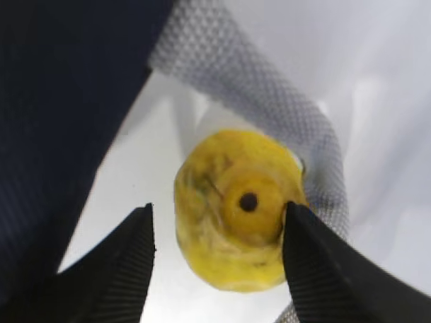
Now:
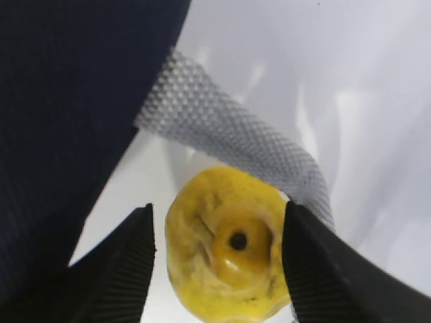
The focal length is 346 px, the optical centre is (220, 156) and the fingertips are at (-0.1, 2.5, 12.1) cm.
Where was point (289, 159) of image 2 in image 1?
[307, 119]
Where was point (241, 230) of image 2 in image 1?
[252, 192]
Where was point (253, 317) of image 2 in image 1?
[263, 283]
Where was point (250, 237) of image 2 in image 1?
[261, 199]
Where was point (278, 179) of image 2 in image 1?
[293, 141]
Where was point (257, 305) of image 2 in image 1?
[267, 271]
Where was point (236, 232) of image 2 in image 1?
[246, 193]
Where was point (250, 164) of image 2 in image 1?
[266, 121]
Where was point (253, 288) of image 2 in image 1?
[263, 253]
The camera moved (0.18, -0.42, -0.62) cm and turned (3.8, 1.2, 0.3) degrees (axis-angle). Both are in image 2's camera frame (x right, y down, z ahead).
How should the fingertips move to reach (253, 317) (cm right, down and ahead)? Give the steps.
Same point in image 1: (263, 283)
Lens distortion: small
With the camera's turn undone = (263, 283) rotated by (-3.8, -1.2, -0.3) degrees = (257, 309)
Disparity in y = 309 - 317 = -8 px, too small to triangulate
Depth ≈ 13.4 cm
Right of the camera = (x - centre x) · depth / focal length = (253 - 220) · 13.4 / 346 = 1.3 cm
Down from the camera = (y - centre y) · depth / focal length = (317 - 156) · 13.4 / 346 = 6.2 cm
From the fingertips = (right, down, depth) - fingertips = (1.3, 6.2, 13.4) - (-0.1, 2.5, 12.1) = (1.4, 3.7, 1.3) cm
Would the fingertips close on that exact spot? no
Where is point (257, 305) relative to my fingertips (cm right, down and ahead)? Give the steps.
Same point in image 1: (267, 271)
Lens distortion: small
With the camera's turn undone = (267, 271) rotated by (-3.8, -1.2, -0.3) degrees = (261, 297)
Disparity in y = 297 - 305 = -8 px, too small to triangulate
Depth ≈ 13.1 cm
Right of the camera = (x - centre x) · depth / focal length = (257 - 220) · 13.1 / 346 = 1.4 cm
Down from the camera = (y - centre y) · depth / focal length = (305 - 156) · 13.1 / 346 = 5.6 cm
From the fingertips = (right, down, depth) - fingertips = (1.4, 5.6, 13.1) - (-0.1, 2.5, 12.1) = (1.5, 3.1, 1.0) cm
Would the fingertips close on that exact spot? no
